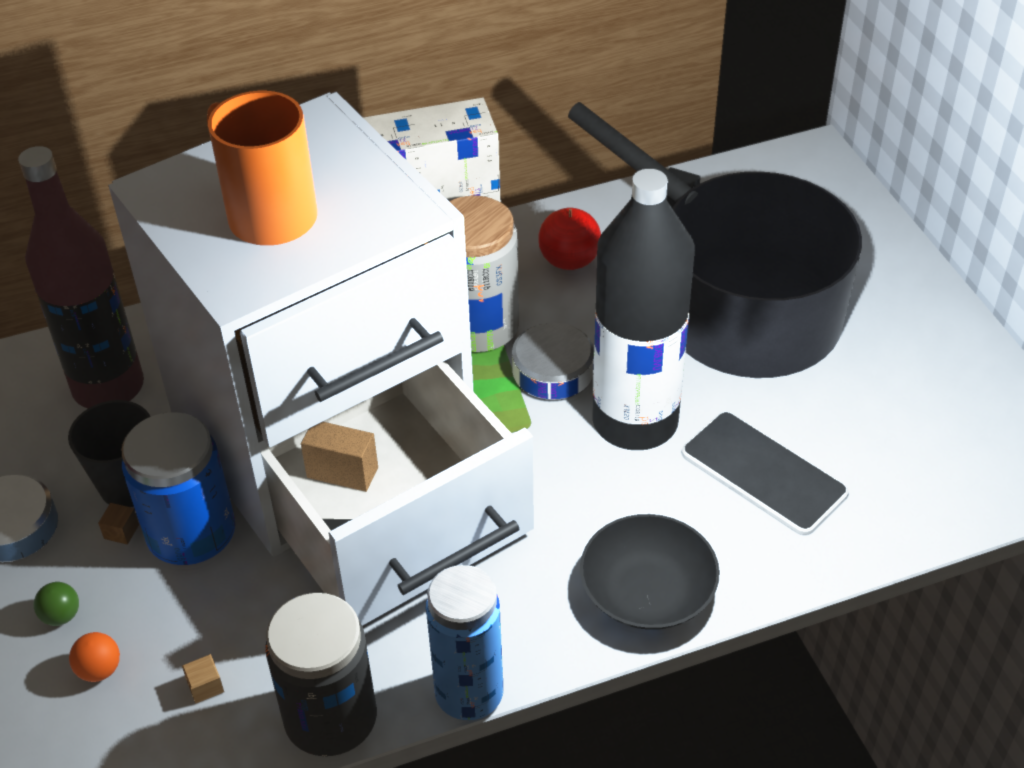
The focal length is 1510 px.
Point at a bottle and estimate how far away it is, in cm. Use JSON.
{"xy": [78, 291], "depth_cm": 143.9}
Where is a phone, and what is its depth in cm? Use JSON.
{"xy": [765, 472], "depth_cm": 147.4}
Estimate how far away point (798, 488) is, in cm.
146.0
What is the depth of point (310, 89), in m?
1.954
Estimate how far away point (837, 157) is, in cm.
181.5
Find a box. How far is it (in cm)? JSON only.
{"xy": [340, 455], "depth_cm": 142.8}
